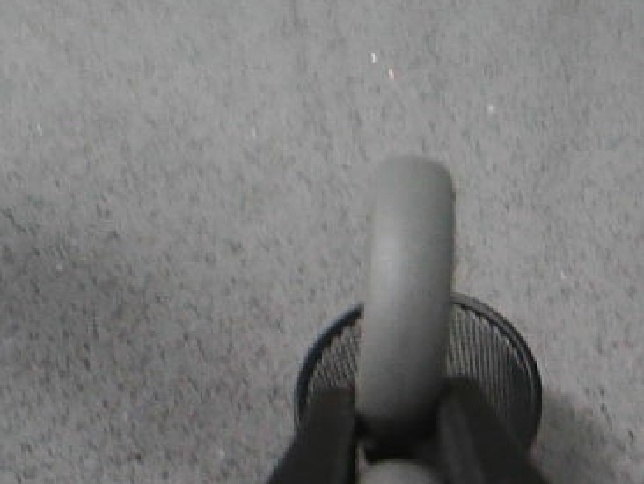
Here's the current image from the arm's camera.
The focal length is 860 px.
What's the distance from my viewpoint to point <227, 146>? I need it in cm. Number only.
54.2
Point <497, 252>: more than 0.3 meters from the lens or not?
yes
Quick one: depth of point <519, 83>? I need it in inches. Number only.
21.0
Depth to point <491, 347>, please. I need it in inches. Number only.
13.0
